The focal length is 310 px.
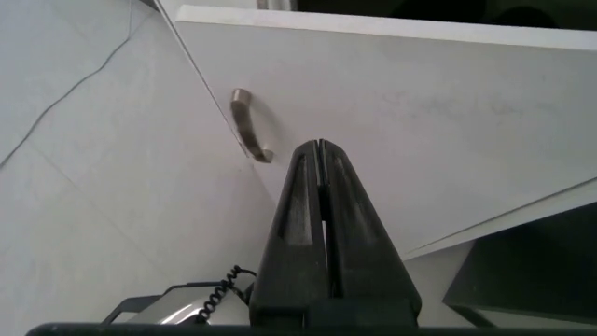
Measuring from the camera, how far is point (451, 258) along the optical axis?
0.841m

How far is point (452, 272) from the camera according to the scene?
83.0 centimetres

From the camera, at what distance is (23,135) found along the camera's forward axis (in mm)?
1300

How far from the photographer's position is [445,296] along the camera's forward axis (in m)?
0.811

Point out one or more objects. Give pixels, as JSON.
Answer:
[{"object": "handle", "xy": [249, 126]}]
